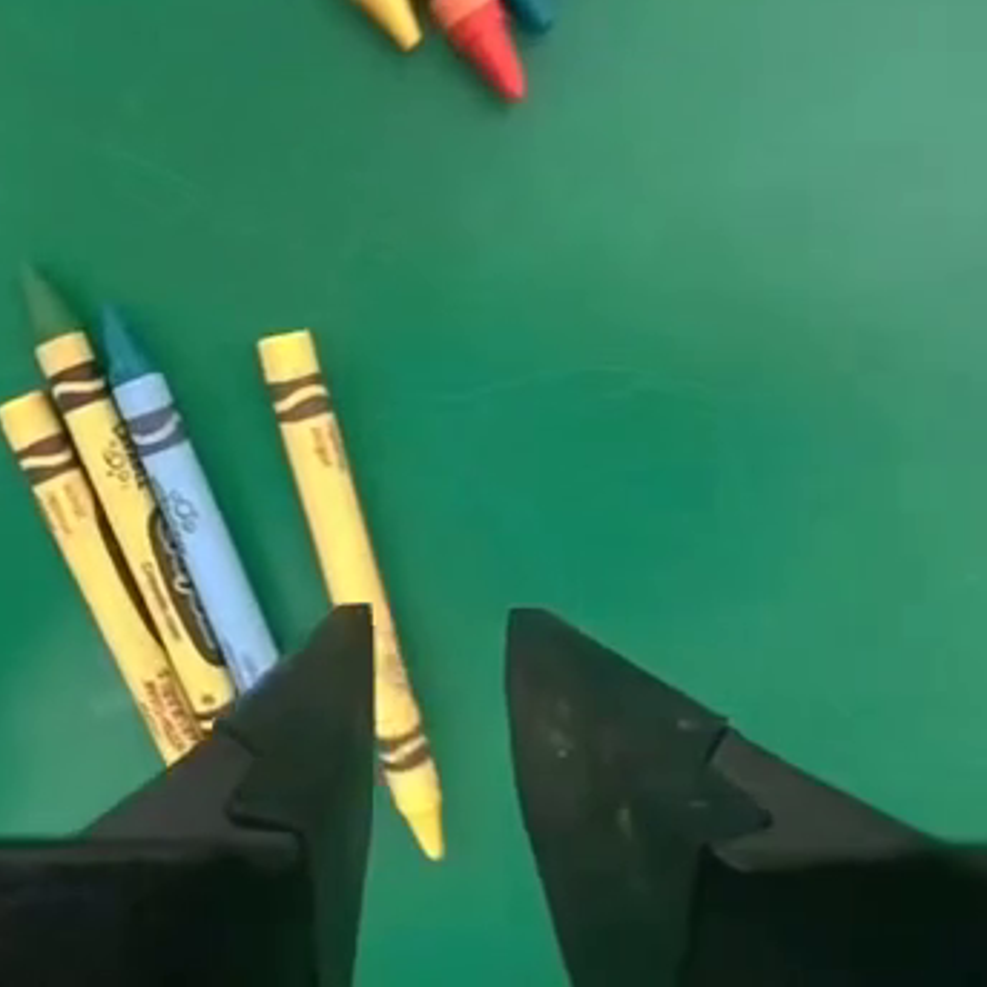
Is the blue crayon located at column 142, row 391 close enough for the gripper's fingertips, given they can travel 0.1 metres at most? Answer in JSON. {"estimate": true}
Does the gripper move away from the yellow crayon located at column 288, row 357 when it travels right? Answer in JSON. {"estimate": true}
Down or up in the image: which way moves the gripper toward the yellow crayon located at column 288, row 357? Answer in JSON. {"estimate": "up"}
